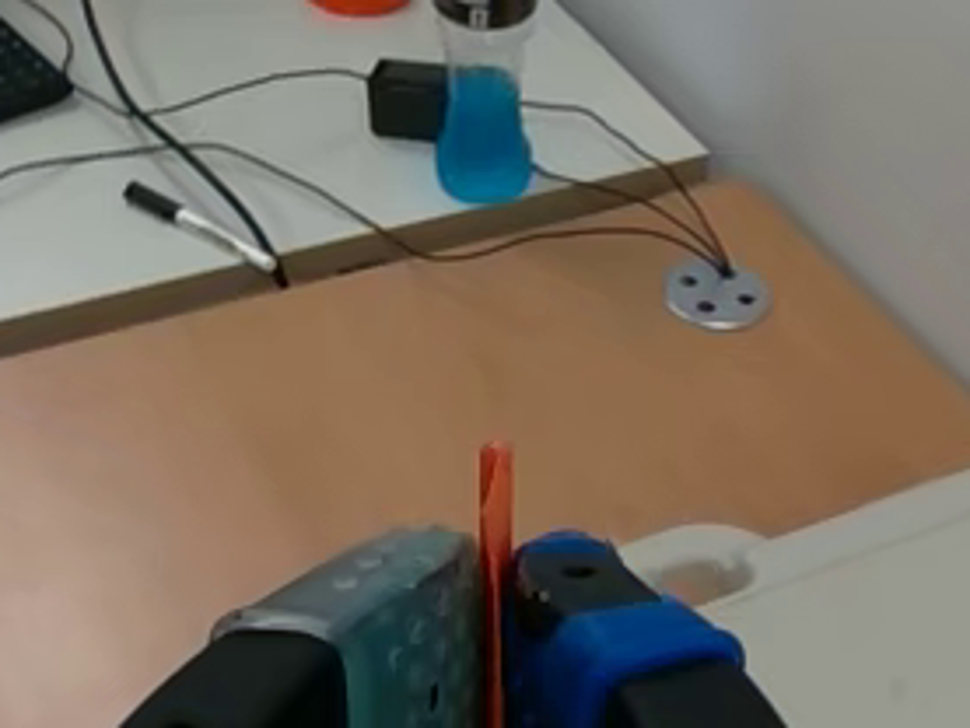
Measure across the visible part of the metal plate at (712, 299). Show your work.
Actual span ≈ 7.2 cm
Opposite edges: (665, 287), (768, 309)
Span in pixels = √((768 − 665)² + (309 − 287)²) = 105 px
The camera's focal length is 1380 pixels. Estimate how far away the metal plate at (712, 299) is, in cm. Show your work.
Distance from the camera = focal length × actual span / span in pixels = 1380 × 7.2 / 105 = 94.6 cm
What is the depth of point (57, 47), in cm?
107.1
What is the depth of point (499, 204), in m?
0.971
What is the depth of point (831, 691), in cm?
45.0
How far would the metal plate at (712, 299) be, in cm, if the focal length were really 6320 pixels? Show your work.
Distance from the camera = focal length × actual span / span in pixels = 6320 × 7.2 / 105 = 433.4 cm
